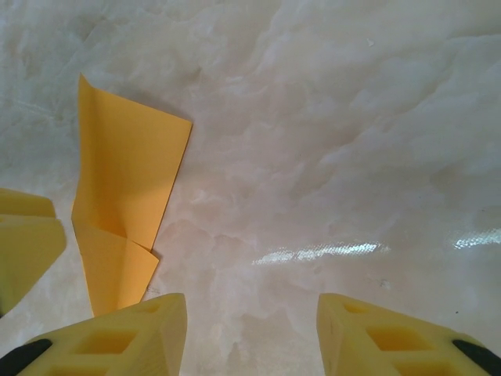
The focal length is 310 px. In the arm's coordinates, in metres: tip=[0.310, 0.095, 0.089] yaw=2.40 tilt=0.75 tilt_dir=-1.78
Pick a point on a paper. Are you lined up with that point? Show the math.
Paper: at (129, 164)
Where the gripper would land, going straight down: (315, 280)
Offset right in the picture: about -0.133 m
Offset up in the picture: about 0.079 m
Picture right, in the arm's axes = (cos(yaw), sin(yaw)) = (cos(2.40), sin(2.40)) = (-0.737, 0.675)
Picture up, in the arm's axes = (-sin(yaw), cos(yaw)) = (-0.675, -0.737)
Move = offset right * picture right + offset up * picture up = -0.133 * (-0.737, 0.675) + 0.079 * (-0.675, -0.737) = (0.045, -0.148) m
New position = tip + move = (0.310, 0.095) + (0.045, -0.148) = (0.355, -0.053) m
Length of the move = sqrt(0.045^2 + (-0.148)^2) = 0.155 m
Lined up (within 0.02 m)? 0.155 >= 0.02, so no
